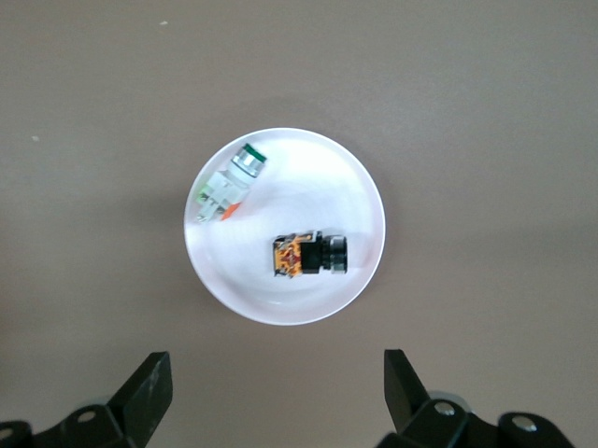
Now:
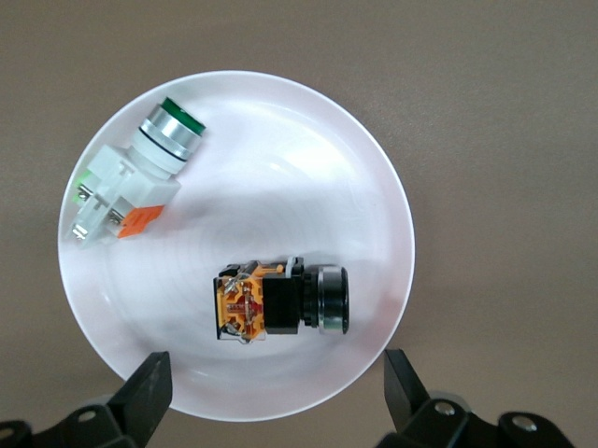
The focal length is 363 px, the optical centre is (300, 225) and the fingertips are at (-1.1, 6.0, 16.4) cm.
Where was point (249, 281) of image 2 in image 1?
[292, 244]
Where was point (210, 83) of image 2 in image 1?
[270, 133]
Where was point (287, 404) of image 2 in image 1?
[312, 315]
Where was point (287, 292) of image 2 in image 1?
[313, 250]
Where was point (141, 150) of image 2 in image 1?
[234, 173]
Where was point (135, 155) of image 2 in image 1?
[230, 175]
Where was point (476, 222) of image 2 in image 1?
[424, 209]
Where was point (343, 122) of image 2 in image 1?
[344, 155]
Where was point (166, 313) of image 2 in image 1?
[243, 264]
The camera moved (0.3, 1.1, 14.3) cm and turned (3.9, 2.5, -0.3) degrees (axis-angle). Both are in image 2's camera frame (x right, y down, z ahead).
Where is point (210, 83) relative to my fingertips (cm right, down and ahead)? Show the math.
In image 1: (270, 133)
Lens distortion: small
Without the rotation = (270, 133) rotated by (-3.9, -2.5, 0.3) degrees = (255, 158)
Disparity in y = 158 − 83 = 75 px
Pixels from centre = 158 − 225 = -67 px
Depth = (focal length × move down − pixels from centre × move ahead) ÷ disparity = (363 × 1.1 − (-67) × 14.3) ÷ 75 = (399.3 − (-958.1)) ÷ 75 = 1357.4 ÷ 75 = 18.1 cm
Right of the camera = (x − centre x) × depth ÷ focal length = (210 − 300) × 18.1 ÷ 363 = -4.5 cm
Down from the camera = (y − centre y) × depth ÷ focal length = (83 − 225) × 18.1 ÷ 363 = -7.1 cm
From the fingertips = (right, down, depth) − fingertips = (-4.5, -7.1, 18.1) − (-1.1, 6.0, 16.4) = (-3.4, -13.1, 1.7) cm
Is that point where the fingertips would close? no
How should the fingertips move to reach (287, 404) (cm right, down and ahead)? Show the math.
In image 1: (312, 315)
Lens distortion: small
Without the rotation = (312, 315) rotated by (-3.9, -2.5, 0.3) degrees = (296, 342)
Disparity in y = 342 − 404 = -62 px
Pixels from centre = 342 − 225 = 117 px
Depth = (focal length × move down − pixels from centre × move ahead) ÷ disparity = (363 × 1.1 − 117 × 14.3) ÷ (-62) = (399.3 − 1673.1) ÷ (-62) = -1273.8 ÷ (-62) = 20.5 cm
Right of the camera = (x − centre x) × depth ÷ focal length = (287 − 300) × 20.5 ÷ 363 = -0.7 cm
Down from the camera = (y − centre y) × depth ÷ focal length = (404 − 225) × 20.5 ÷ 363 = 10.1 cm
From the fingertips = (right, down, depth) − fingertips = (-0.7, 10.1, 20.5) − (-1.1, 6.0, 16.4) = (0.4, 4.1, 4.1) cm
Is that point where the fingertips would close? no
